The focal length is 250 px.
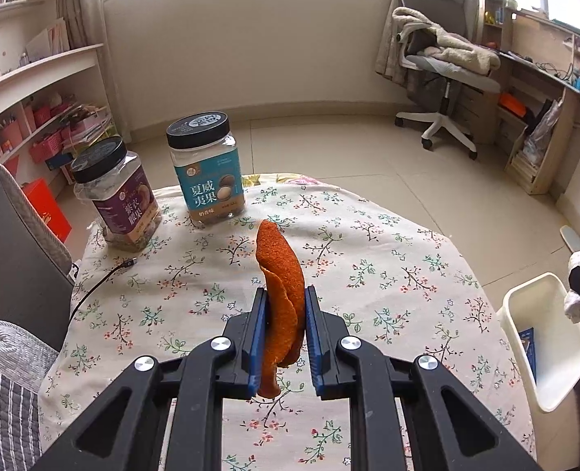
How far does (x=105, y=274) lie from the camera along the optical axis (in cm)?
31.5

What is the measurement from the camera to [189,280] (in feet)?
1.03

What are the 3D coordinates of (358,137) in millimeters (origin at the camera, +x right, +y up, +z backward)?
(365, 517, -1228)

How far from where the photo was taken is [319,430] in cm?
18.9

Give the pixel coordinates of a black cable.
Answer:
(111, 274)

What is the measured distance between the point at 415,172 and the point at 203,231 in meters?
0.97

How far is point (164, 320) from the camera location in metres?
0.28

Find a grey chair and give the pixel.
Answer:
(9, 234)

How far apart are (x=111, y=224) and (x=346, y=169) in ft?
2.96

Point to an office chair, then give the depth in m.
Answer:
[443,71], 0.831 m

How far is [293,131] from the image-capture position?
4.202ft

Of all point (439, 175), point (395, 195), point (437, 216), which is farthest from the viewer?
point (439, 175)

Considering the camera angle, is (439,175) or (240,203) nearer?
(240,203)

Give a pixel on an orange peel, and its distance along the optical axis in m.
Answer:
(281, 287), 0.105 m

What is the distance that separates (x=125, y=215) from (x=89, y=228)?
20.3cm

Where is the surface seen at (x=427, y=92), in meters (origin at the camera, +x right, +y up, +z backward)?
(0.900, 0.926, -1.264)

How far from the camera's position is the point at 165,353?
0.24 meters

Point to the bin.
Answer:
[552,328]

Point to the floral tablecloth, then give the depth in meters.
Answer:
(373, 258), 0.338 meters

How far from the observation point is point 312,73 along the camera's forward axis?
129.2 centimetres

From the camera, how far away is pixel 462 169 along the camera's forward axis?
1.04 metres

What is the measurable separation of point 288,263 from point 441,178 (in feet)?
3.69

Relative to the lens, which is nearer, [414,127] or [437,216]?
[437,216]
